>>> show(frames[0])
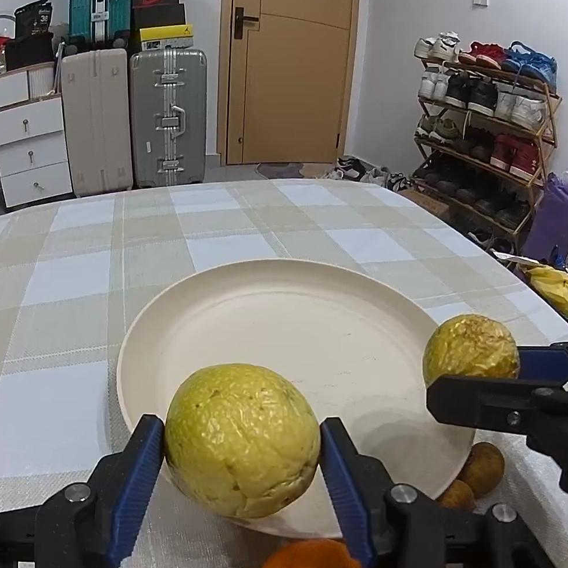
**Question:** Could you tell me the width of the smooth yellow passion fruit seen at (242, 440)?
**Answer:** 4.9 centimetres

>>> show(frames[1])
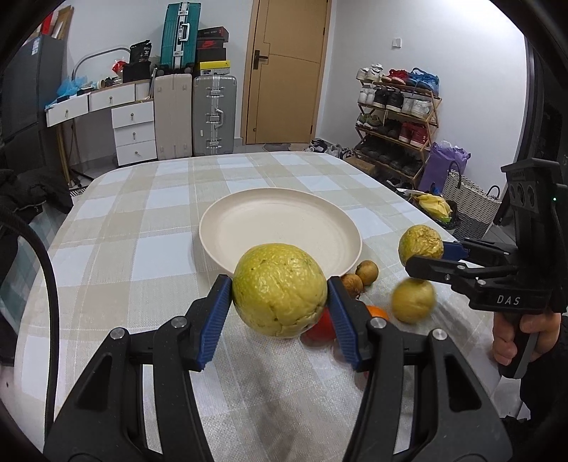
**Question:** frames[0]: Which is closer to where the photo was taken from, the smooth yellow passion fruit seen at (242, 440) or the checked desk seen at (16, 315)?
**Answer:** The smooth yellow passion fruit

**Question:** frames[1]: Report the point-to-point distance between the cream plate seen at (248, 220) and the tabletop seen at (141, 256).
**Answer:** 17.9 centimetres

